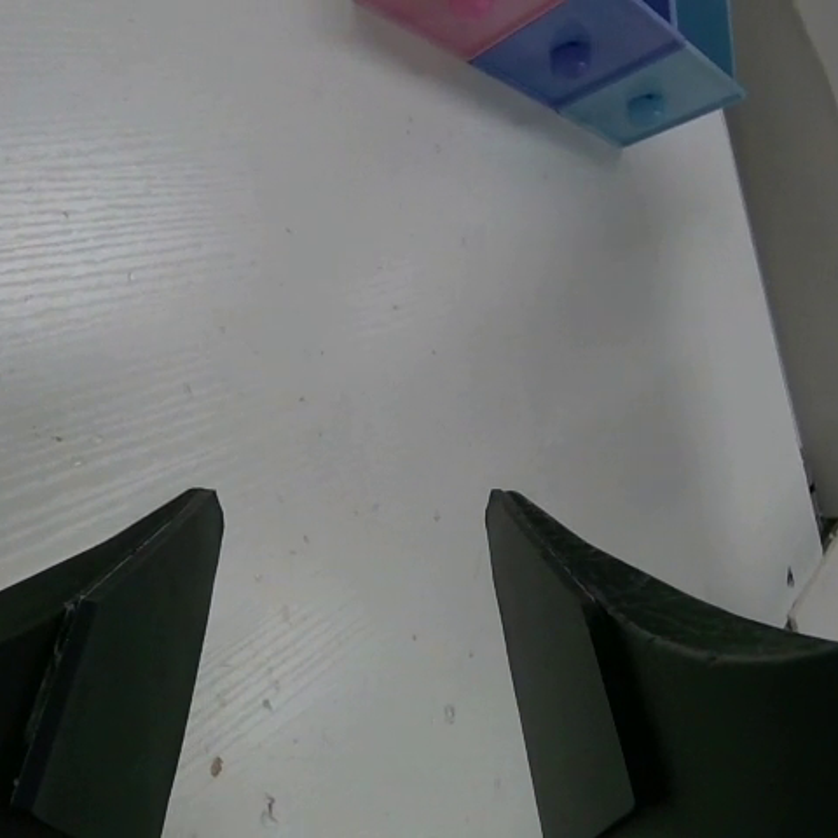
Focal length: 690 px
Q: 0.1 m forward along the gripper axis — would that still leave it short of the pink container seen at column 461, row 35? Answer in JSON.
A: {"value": true}
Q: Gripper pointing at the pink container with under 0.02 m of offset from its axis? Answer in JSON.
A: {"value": false}
